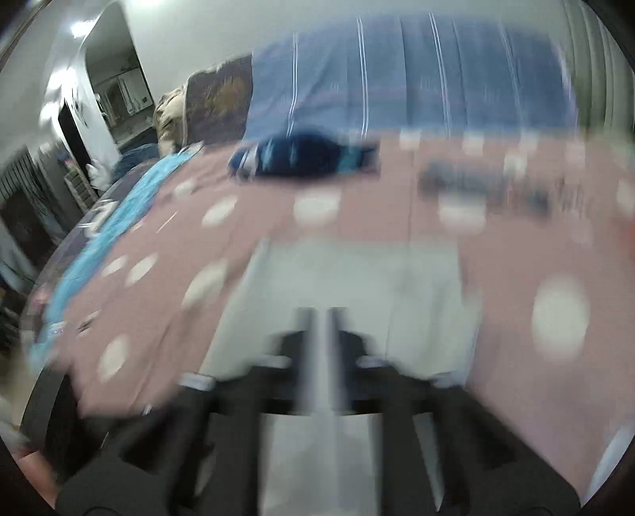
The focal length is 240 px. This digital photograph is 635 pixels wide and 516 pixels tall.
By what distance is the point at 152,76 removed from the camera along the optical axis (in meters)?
1.129

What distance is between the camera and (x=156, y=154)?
103.4 centimetres

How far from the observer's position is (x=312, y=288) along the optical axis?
0.774 ft

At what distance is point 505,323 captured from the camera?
15.9cm

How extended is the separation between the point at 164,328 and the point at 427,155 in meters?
0.684

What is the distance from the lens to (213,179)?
0.651 metres

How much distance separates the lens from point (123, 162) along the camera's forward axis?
938 mm

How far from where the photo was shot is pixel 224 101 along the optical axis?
0.989 meters

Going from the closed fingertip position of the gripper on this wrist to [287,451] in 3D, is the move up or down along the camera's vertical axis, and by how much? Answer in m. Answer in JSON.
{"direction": "down", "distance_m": 0.103}

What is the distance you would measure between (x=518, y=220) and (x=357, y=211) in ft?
0.730

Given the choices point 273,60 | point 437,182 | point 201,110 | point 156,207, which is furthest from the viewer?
point 201,110

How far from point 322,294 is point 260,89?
108.7 cm

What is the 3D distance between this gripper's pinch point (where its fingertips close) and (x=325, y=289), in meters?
0.102

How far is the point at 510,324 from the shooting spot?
0.156 meters

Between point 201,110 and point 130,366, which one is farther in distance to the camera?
point 201,110

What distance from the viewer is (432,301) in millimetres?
188

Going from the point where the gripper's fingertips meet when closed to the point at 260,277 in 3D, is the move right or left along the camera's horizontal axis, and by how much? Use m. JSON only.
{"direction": "left", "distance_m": 0.064}

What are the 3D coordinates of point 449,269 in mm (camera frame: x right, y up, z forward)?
(126, -17, 209)

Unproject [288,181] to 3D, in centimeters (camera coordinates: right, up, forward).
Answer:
(-5.5, 13.0, 43.6)

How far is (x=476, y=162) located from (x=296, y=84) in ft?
2.544

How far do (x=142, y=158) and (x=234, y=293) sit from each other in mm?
1226

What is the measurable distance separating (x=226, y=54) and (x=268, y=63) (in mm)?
353

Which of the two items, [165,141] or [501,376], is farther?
[165,141]

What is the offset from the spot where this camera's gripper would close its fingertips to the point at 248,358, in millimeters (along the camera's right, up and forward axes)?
(-60, -54, 56)

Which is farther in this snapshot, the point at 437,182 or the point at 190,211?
the point at 190,211

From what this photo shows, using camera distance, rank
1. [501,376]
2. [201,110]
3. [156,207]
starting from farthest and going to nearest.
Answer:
[201,110] > [156,207] > [501,376]

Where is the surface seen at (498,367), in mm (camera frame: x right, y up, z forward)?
(143, -92, 137)
